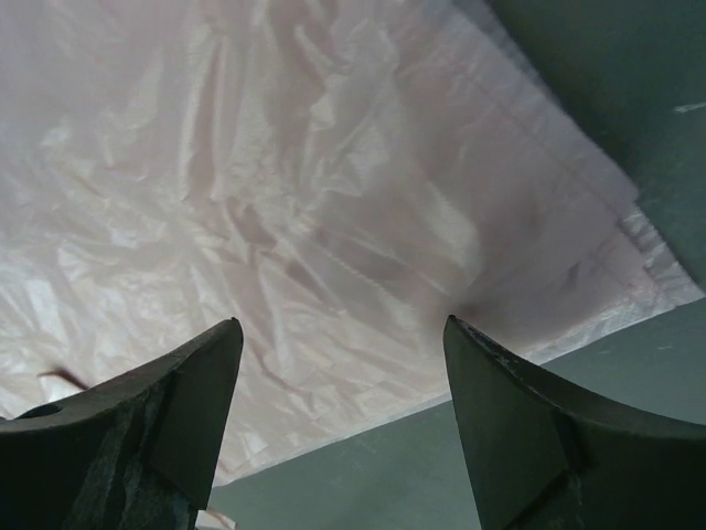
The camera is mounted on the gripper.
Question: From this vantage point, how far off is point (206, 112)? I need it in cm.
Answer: 16 cm

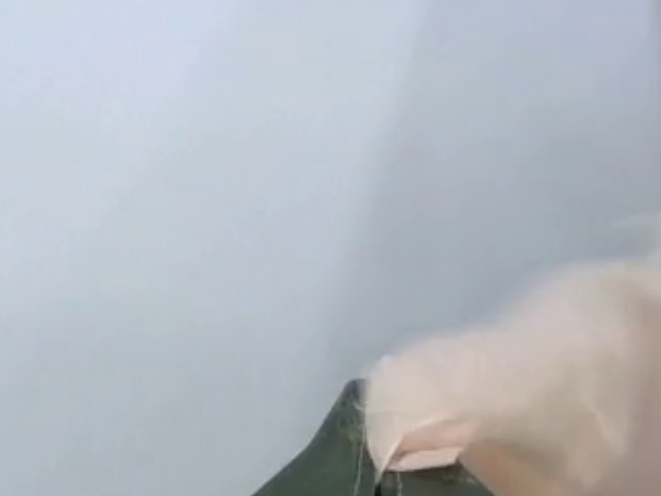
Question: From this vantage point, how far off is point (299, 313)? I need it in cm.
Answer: 66 cm

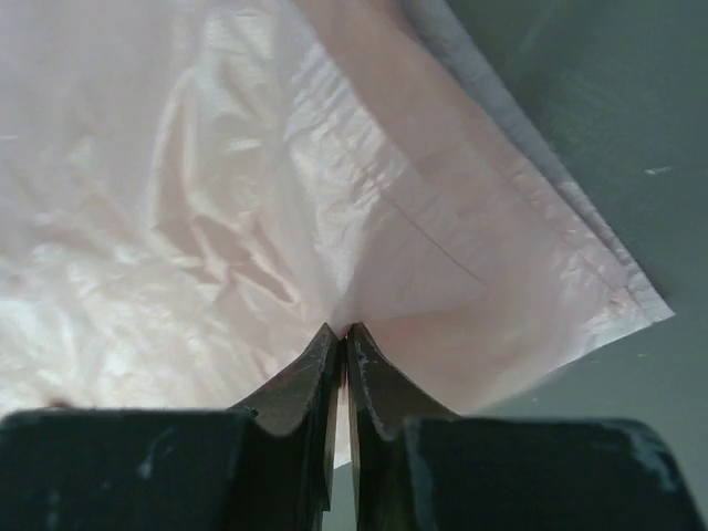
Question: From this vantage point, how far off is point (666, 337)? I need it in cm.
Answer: 17 cm

